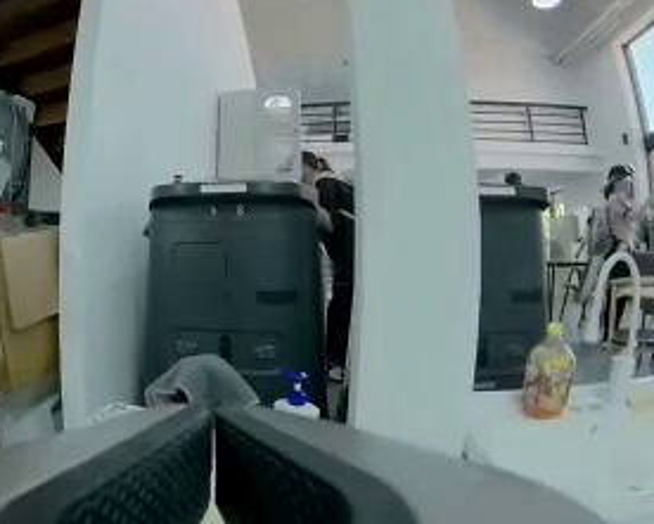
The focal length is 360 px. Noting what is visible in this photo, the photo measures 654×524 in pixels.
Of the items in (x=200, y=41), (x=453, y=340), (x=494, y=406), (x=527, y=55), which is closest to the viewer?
(x=453, y=340)

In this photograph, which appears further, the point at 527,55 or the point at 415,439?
the point at 527,55

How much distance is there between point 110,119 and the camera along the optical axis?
0.960 meters

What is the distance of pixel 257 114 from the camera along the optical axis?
2.174 m

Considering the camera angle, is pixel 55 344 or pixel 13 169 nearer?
pixel 55 344

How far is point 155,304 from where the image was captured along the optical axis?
984mm

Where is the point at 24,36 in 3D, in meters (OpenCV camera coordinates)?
(-1.873, -1.493, 1.503)

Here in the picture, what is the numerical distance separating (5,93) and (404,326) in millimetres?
2067

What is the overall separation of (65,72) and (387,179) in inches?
93.14

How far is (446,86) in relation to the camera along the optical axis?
62.9cm

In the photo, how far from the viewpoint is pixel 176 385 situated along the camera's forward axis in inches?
18.87

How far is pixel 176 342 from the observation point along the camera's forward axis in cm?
96.4

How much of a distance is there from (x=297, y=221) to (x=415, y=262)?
46.1 centimetres

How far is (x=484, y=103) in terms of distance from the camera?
17.644ft

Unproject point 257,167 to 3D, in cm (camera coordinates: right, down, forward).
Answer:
(-42.1, -59.6, 216.7)

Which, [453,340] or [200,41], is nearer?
[453,340]

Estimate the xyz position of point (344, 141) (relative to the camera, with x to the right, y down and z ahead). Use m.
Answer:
(0.356, -2.037, 6.005)

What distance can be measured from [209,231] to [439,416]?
720 mm

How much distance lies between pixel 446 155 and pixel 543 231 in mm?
665

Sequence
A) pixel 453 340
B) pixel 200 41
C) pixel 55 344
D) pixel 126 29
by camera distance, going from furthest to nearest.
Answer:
pixel 200 41
pixel 126 29
pixel 55 344
pixel 453 340

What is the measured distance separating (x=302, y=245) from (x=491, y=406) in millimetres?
625

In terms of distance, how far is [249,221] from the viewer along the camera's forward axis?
979 millimetres

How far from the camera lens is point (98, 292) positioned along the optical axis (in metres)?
0.952
